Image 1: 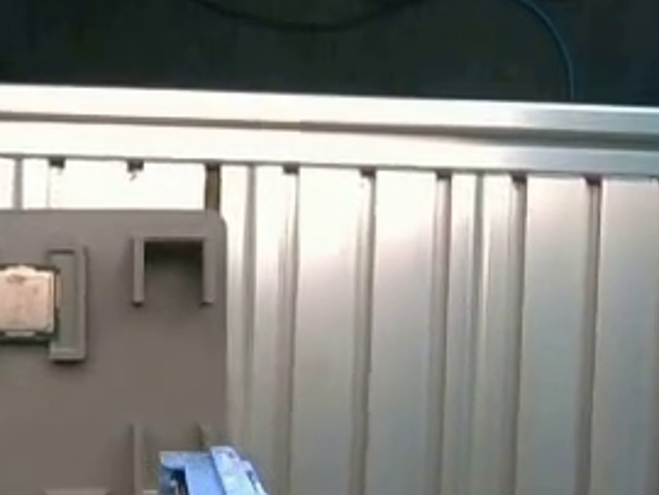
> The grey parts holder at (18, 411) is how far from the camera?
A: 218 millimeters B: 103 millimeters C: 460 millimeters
C: 460 millimeters
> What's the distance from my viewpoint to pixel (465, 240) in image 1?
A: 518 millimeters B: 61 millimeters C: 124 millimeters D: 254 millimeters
A: 518 millimeters
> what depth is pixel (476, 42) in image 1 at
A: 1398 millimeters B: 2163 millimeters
A: 1398 millimeters
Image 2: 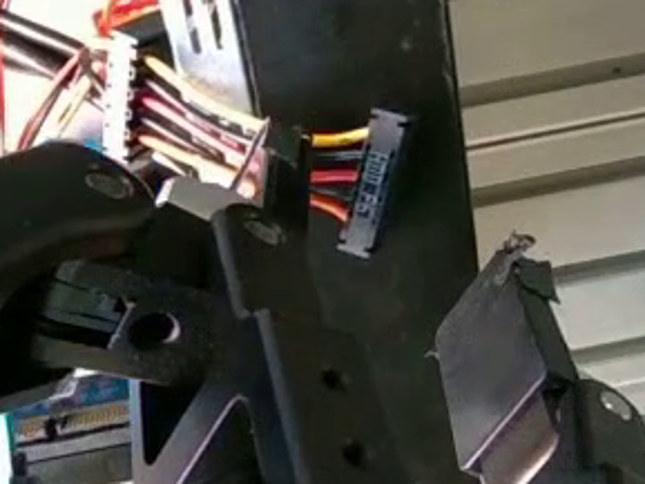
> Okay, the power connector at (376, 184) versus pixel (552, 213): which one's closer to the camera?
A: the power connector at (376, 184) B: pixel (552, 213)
A: the power connector at (376, 184)
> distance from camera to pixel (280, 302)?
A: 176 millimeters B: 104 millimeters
B: 104 millimeters
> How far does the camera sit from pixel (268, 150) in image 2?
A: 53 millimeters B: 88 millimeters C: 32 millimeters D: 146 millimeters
D: 146 millimeters
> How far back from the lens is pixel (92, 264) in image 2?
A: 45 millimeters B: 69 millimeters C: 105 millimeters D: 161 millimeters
C: 105 millimeters
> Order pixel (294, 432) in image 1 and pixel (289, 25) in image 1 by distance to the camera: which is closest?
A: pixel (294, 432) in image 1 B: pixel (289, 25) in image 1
A: pixel (294, 432) in image 1
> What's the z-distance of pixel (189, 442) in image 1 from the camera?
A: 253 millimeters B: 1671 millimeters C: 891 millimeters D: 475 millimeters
D: 475 millimeters
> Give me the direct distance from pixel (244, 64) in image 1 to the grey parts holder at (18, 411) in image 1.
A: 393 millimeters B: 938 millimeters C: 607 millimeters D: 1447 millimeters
B: 938 millimeters
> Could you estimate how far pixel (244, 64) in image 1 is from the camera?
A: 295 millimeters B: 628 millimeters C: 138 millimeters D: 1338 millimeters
D: 1338 millimeters
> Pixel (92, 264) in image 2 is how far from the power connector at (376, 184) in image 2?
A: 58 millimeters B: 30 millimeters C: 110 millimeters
A: 58 millimeters
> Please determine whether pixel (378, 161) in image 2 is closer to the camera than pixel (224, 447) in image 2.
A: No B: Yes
A: No
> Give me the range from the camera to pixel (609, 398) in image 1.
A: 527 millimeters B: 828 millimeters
A: 527 millimeters
